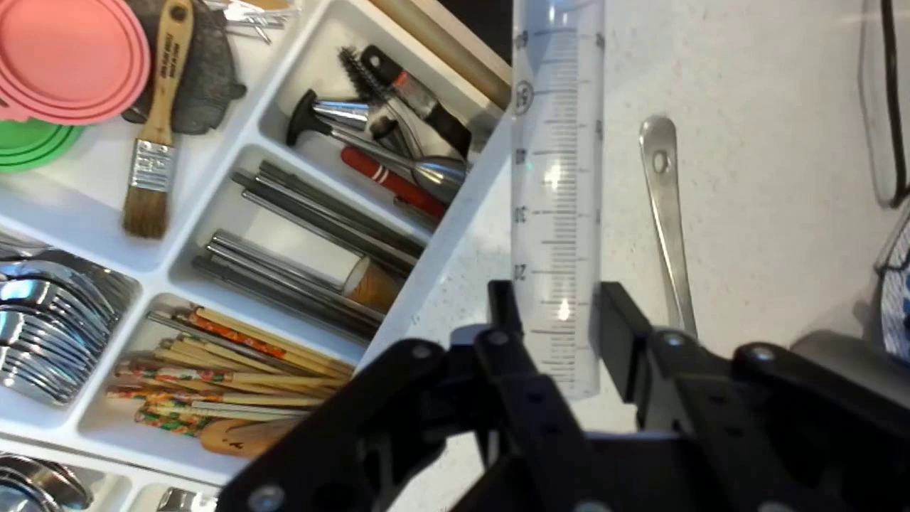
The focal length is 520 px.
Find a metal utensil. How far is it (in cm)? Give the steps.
Position in the image: (658, 129)
Edge pixels: (655, 116), (676, 318)
Span in pixels = sqrt((676 - 655)^2 + (318 - 116)^2) = 203 px
Actual span: about 15.5 cm
Distance from the camera = focal length * actual span / span in pixels = 520 * 15.5 / 203 = 39.7 cm
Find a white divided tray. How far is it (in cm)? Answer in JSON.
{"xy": [61, 200], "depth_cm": 34.4}
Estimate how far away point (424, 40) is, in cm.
38.3
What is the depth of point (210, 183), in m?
0.351
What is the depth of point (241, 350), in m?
0.412
